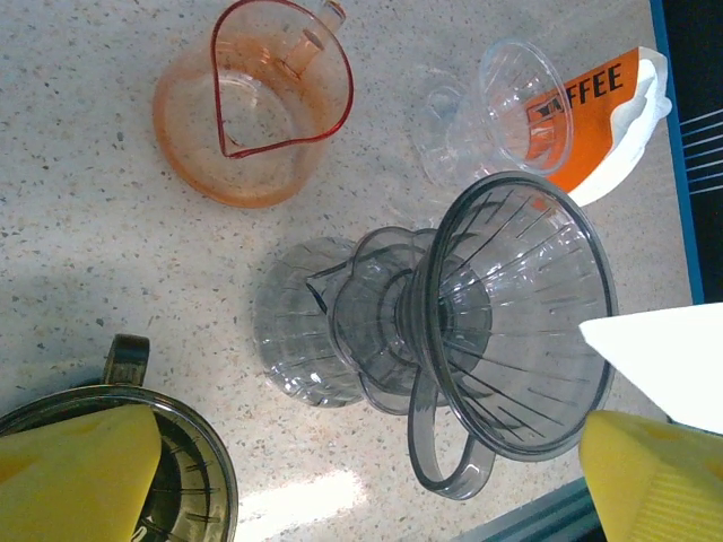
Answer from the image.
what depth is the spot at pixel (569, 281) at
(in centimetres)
19.1 centimetres
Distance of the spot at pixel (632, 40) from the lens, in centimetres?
60.7 centimetres
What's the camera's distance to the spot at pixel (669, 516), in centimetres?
6.7 centimetres
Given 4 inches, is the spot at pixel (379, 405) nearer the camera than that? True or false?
false
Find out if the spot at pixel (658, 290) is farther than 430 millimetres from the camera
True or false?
true
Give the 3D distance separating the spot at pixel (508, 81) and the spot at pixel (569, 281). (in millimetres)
223 millimetres
